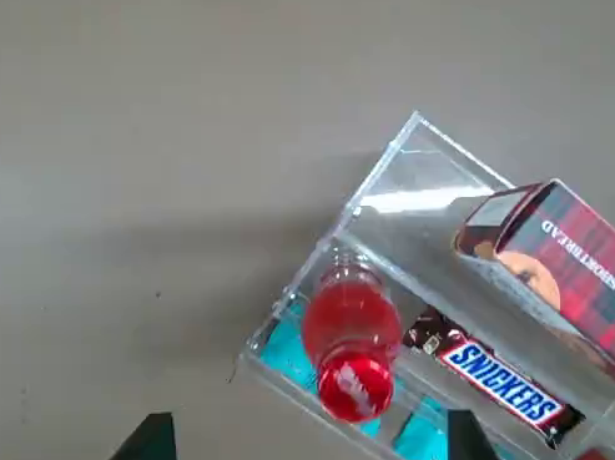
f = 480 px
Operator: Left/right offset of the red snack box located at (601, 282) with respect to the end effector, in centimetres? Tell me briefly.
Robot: It comes to 11.3 cm to the right.
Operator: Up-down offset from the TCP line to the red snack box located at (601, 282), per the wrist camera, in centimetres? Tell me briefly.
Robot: About 3.6 cm up.
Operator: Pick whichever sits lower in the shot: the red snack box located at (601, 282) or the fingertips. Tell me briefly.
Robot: In the shot, the fingertips appear lower than the red snack box located at (601, 282).
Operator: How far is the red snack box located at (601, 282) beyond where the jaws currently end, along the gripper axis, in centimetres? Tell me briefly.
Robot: 4.3 cm or so.
